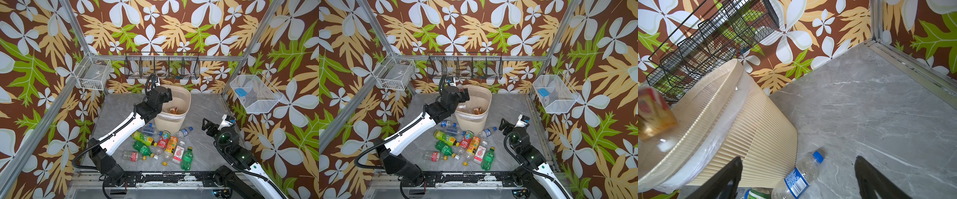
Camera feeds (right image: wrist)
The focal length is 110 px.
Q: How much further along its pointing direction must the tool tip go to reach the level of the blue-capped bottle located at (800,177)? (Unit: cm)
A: Still 10.4 cm.
